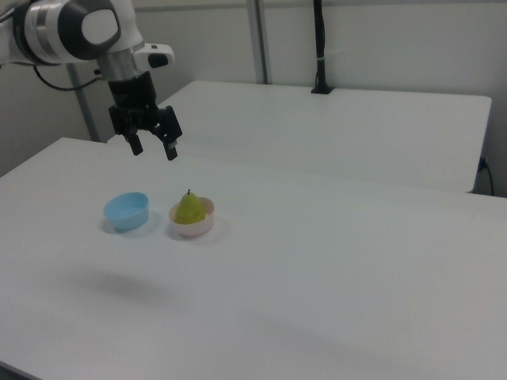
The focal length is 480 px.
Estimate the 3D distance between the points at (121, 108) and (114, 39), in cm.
13.6
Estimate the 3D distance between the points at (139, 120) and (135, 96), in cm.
5.2
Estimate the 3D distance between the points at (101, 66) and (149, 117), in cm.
11.9
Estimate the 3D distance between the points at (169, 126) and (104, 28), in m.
0.201
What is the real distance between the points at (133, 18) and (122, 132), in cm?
23.1
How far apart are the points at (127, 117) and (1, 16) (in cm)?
25.4
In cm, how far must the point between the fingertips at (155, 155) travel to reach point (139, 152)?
4.3
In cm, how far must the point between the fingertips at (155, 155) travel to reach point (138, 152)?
4.4
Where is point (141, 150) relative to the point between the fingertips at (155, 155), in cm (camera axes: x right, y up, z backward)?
-3.4, 1.1, -2.5
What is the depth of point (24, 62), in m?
0.763
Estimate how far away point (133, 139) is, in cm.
94.7
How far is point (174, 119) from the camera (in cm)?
87.2
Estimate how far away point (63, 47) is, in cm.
70.2
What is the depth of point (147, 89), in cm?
85.2
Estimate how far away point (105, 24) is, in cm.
73.0
